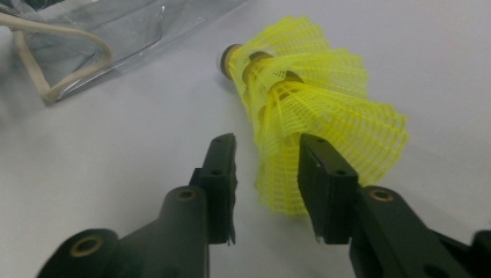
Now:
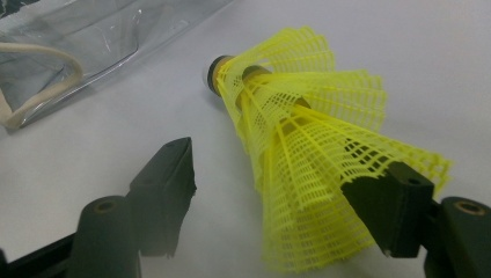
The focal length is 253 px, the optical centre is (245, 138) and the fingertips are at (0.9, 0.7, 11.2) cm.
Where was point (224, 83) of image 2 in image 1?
[234, 66]
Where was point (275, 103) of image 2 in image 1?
[274, 74]
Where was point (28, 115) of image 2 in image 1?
[64, 90]
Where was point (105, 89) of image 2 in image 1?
[130, 72]
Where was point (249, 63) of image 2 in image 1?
[256, 49]
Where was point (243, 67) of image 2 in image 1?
[251, 52]
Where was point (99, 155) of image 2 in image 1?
[123, 126]
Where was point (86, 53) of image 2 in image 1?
[115, 41]
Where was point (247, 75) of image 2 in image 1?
[254, 58]
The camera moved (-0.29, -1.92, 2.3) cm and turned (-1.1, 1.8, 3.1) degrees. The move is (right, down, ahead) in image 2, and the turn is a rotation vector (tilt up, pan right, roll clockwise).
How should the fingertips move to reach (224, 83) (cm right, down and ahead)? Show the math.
Match in image 1: (234, 66)
Lens distortion: small
Corrected for the turn = (234, 66) rotated by (1.1, -1.8, -3.1) degrees = (222, 61)
Parallax in y = 61 − 83 = -22 px
Pixels from centre = 61 − 138 = -77 px
Depth = (focal length × move down − pixels from centre × move ahead) / parallax = (253 × (-1.92) − (-77) × 2.3) / (-22) = (-485.76 − (-177.1)) / (-22) = -308.66 / (-22) = 14.0 cm
Right of the camera = (x − centre x) × depth / focal length = (224 − 245) × 14.0 / 253 = -1.2 cm
Down from the camera = (y − centre y) × depth / focal length = (83 − 138) × 14.0 / 253 = -3.0 cm
From the fingertips = (right, down, depth) − fingertips = (-1.2, -3.0, 14.0) − (0.9, 0.7, 11.2) = (-2.1, -3.7, 2.8) cm
Between the fingers? no
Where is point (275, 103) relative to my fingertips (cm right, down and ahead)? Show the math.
Match in image 1: (274, 74)
Lens distortion: small
Corrected for the turn = (274, 74) rotated by (1.1, -1.8, -3.1) degrees = (262, 68)
Parallax in y = 68 − 103 = -35 px
Pixels from centre = 68 − 138 = -70 px
Depth = (focal length × move down − pixels from centre × move ahead) / parallax = (253 × (-1.92) − (-70) × 2.3) / (-35) = (-485.76 − (-161)) / (-35) = -324.76 / (-35) = 9.3 cm
Right of the camera = (x − centre x) × depth / focal length = (275 − 245) × 9.3 / 253 = 1.1 cm
Down from the camera = (y − centre y) × depth / focal length = (103 − 138) × 9.3 / 253 = -1.3 cm
From the fingertips = (right, down, depth) − fingertips = (1.1, -1.3, 9.3) − (0.9, 0.7, 11.2) = (0.2, -2.0, -1.9) cm
Between the fingers? no
